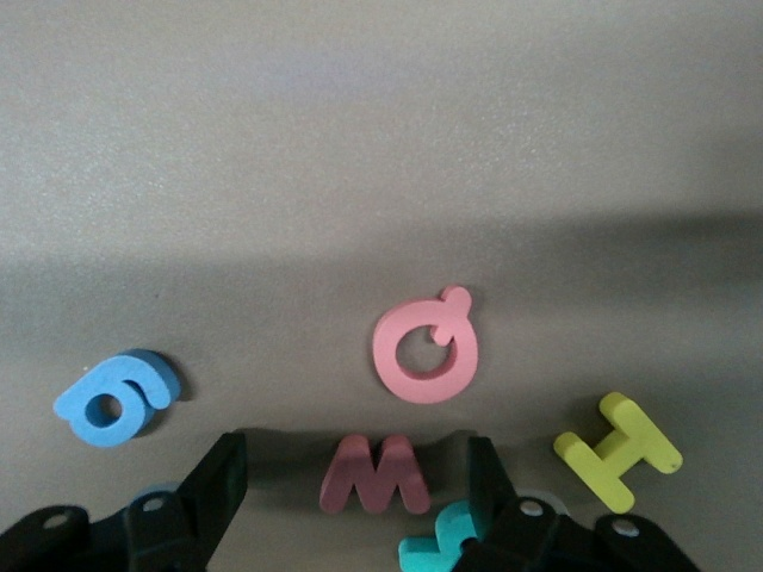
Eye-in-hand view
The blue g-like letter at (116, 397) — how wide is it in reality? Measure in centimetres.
About 2.4 cm
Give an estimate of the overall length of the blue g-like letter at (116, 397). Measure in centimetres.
About 3.5 cm
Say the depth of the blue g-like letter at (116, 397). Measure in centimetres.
About 14.0 cm
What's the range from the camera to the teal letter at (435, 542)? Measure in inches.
About 6.2 in
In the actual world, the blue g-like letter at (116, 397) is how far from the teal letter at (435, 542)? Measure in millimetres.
About 115 mm
